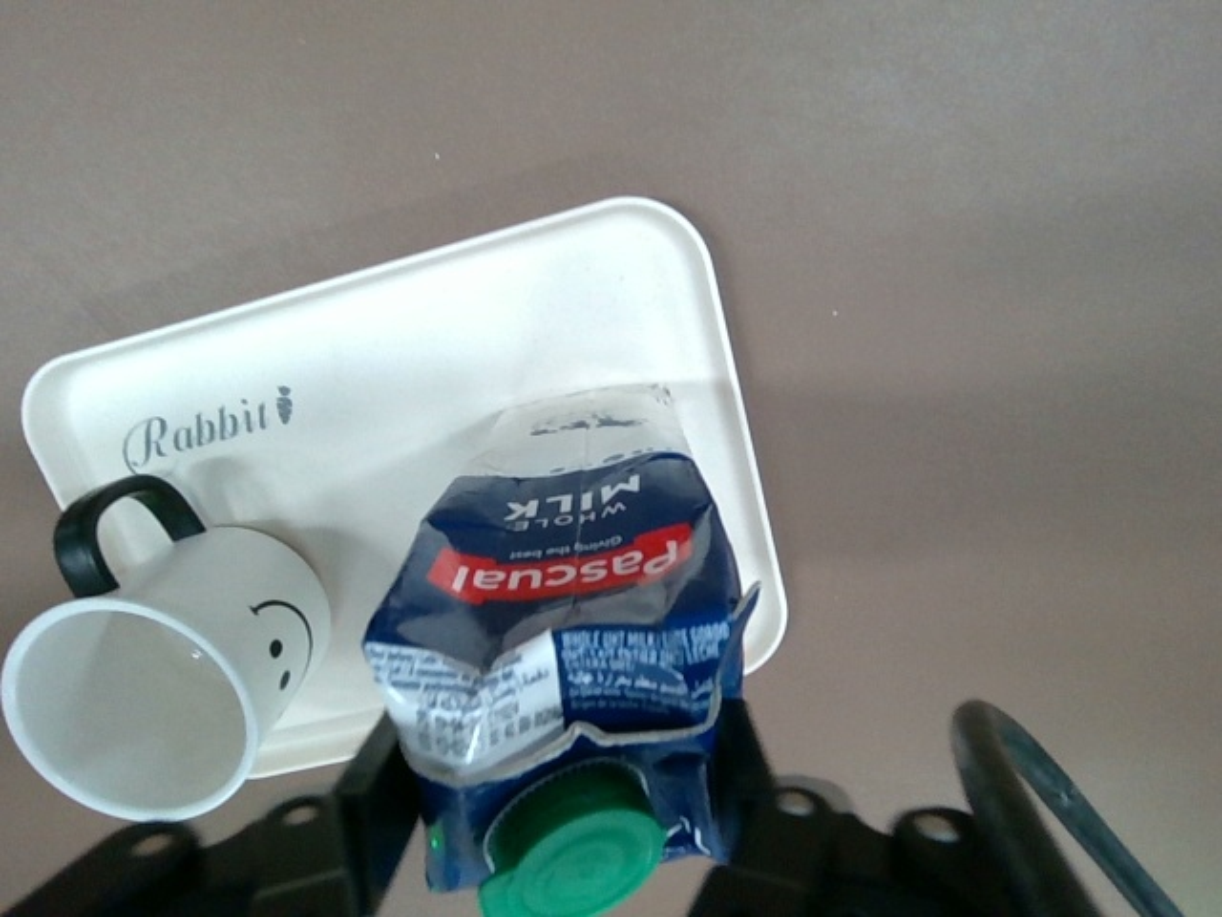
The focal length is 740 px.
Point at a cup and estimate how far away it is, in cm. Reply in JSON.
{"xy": [146, 688], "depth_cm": 32.2}
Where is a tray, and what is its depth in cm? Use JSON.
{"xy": [316, 411], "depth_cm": 32.5}
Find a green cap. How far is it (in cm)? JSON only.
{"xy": [575, 845], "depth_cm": 11.6}
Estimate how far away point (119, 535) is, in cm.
33.6
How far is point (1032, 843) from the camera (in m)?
0.09
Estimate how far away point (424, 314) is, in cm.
31.0
